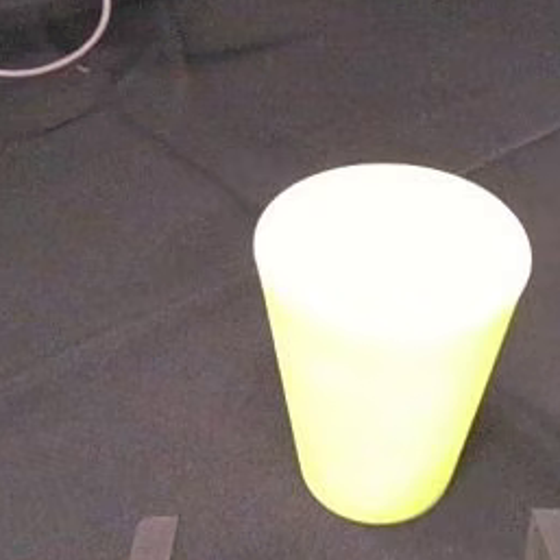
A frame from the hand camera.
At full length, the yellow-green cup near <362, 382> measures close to 3.5 in.
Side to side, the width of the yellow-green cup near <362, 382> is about 2.1 in.
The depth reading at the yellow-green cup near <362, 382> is 7.3 in.
